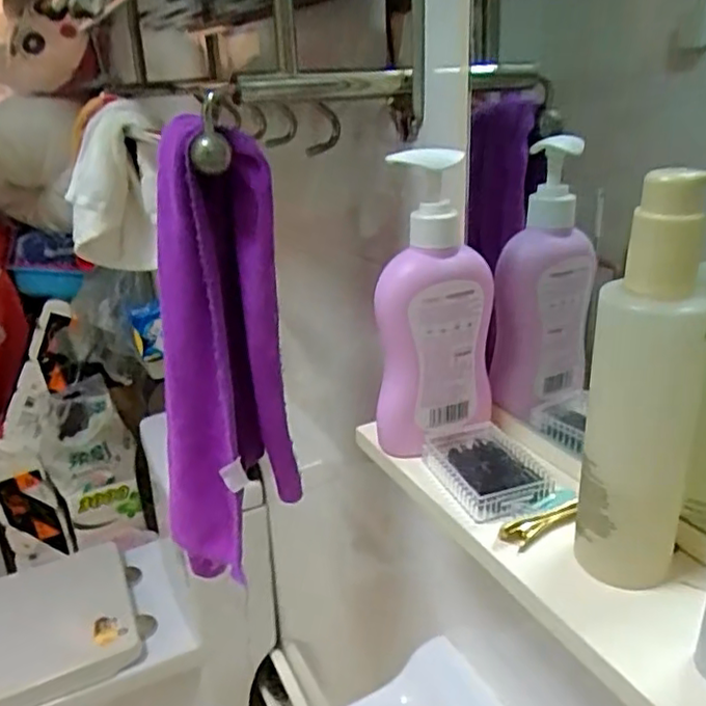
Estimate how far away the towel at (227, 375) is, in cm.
53.9
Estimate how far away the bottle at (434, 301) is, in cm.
42.5
